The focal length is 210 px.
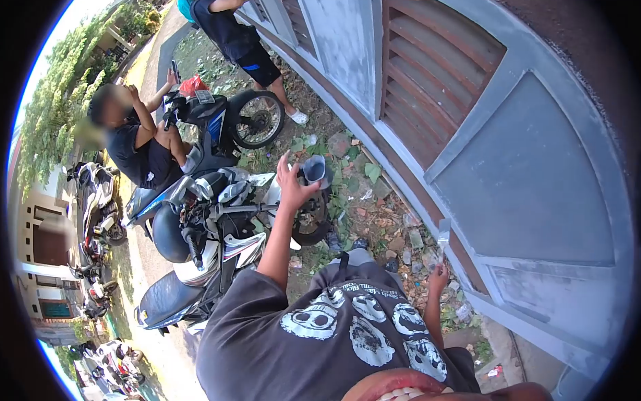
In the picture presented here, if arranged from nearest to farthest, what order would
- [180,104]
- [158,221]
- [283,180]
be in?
[283,180] → [158,221] → [180,104]

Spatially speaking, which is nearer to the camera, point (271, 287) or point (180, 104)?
point (271, 287)

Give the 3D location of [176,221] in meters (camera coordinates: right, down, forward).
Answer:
(-0.589, 0.085, 0.708)

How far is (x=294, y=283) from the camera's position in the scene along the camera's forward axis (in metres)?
1.597

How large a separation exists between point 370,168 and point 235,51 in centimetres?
124.2

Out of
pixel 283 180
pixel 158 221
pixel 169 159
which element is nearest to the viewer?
pixel 283 180

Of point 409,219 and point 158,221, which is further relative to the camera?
point 409,219

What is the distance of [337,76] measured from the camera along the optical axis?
1.050 metres

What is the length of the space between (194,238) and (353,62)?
94.6cm

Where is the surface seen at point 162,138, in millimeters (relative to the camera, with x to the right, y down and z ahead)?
(-976, -374, 982)

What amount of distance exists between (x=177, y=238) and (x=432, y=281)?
983 mm

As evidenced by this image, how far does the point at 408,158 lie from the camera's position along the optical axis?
0.990 meters

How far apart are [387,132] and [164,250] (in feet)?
3.886

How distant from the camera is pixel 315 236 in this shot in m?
1.407

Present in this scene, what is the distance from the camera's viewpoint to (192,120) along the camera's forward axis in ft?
3.713

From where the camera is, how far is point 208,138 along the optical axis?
1.421 metres

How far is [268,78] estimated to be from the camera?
1319 mm

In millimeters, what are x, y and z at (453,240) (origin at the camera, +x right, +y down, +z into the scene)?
(729, 222, 977)

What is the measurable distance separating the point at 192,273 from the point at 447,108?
4.218ft

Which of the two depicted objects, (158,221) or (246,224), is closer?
(158,221)

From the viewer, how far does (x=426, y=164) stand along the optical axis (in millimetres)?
876

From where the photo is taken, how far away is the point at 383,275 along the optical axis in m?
0.582

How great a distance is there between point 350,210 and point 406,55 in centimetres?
120.6
